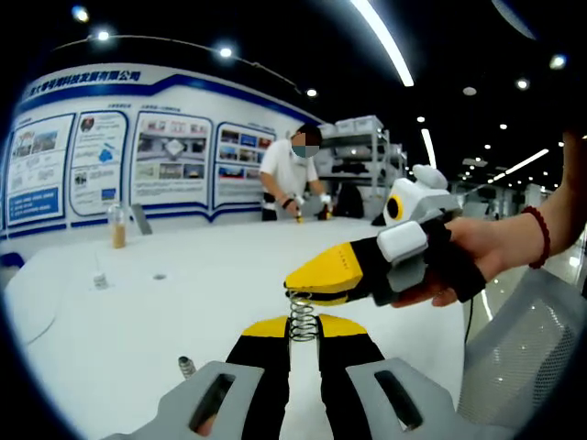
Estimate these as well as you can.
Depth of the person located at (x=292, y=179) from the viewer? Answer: About 1579 mm.
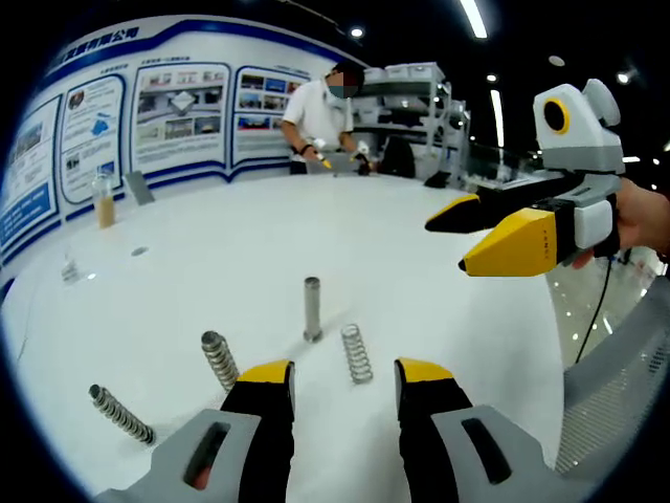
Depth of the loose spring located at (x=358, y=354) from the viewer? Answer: About 162 mm.
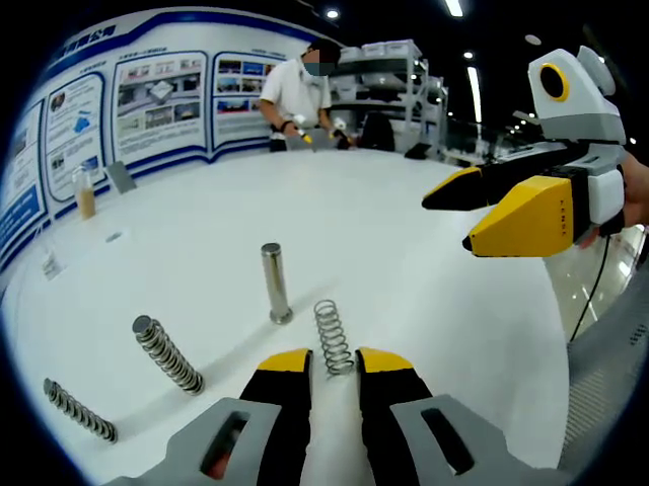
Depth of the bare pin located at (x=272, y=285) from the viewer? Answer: About 127 mm.
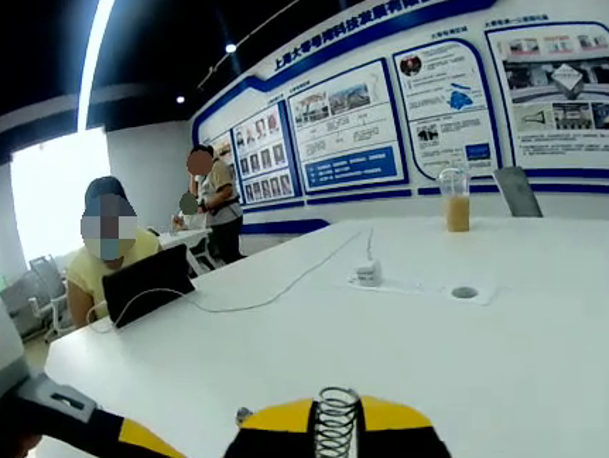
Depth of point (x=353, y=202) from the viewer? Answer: About 2709 mm.
